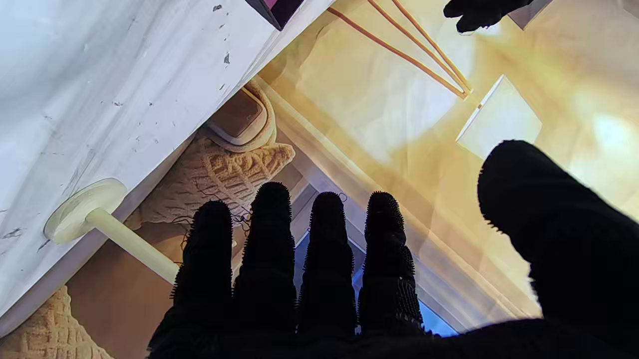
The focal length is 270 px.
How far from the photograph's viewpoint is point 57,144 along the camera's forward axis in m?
0.212

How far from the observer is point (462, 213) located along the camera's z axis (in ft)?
1.964

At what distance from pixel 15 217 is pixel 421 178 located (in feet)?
1.983

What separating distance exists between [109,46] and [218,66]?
0.540ft

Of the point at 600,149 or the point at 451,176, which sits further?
the point at 600,149

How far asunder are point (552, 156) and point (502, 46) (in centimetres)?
30.9

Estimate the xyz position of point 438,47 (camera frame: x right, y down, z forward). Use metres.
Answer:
(0.286, -0.316, 0.647)

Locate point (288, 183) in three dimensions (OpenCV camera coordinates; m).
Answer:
(-0.058, 0.007, 0.534)

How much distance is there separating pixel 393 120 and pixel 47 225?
575 millimetres

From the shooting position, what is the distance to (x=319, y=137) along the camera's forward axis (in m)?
0.553

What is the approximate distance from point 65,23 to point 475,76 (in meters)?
0.751

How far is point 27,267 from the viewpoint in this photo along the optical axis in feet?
0.990

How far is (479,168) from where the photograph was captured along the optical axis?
62.3cm

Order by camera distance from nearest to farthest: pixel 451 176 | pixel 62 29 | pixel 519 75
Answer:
1. pixel 62 29
2. pixel 451 176
3. pixel 519 75

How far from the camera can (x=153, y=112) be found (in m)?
0.292

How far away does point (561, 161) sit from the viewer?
26.68 inches

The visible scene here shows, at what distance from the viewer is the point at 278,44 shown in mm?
458

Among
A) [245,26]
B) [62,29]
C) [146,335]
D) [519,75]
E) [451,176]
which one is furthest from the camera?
[519,75]

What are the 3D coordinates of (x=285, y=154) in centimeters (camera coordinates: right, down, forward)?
(-6.4, -5.0, 53.7)

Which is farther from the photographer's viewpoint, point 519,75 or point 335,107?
point 519,75

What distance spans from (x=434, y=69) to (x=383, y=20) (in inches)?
6.47

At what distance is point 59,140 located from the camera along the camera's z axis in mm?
210

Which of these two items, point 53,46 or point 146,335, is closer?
point 53,46
